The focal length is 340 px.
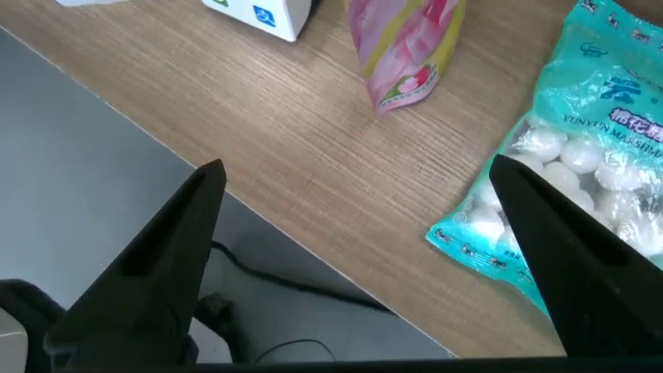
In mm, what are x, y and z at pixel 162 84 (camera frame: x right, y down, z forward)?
(-148, -91, 295)

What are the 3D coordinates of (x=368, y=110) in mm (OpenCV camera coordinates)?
(30, -63, 277)

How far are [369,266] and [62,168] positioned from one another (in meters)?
1.222

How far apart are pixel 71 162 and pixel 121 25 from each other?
3.302 feet

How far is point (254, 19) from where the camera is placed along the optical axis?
0.282 metres

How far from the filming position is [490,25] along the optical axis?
0.280 meters

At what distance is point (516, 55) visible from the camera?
274 mm

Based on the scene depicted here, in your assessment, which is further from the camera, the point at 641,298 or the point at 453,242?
the point at 453,242

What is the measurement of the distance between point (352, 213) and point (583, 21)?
0.739 ft

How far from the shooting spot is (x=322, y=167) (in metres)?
0.272

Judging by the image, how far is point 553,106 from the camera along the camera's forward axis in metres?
0.242

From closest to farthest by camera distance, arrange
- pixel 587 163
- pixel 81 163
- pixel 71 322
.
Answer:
pixel 71 322 < pixel 587 163 < pixel 81 163

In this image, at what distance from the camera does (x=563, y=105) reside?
240 millimetres

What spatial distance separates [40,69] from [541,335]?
5.080ft

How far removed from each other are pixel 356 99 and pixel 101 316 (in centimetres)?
24.5

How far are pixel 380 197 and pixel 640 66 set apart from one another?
0.201m

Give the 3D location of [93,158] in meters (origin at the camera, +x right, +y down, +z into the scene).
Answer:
(-0.761, -0.095, 1.077)

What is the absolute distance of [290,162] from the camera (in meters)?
0.275

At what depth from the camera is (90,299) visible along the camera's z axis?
0.217 feet

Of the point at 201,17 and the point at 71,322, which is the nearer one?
the point at 71,322

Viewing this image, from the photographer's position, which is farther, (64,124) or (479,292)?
(64,124)

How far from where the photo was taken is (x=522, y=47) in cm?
27.5

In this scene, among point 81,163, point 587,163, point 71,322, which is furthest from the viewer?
point 81,163
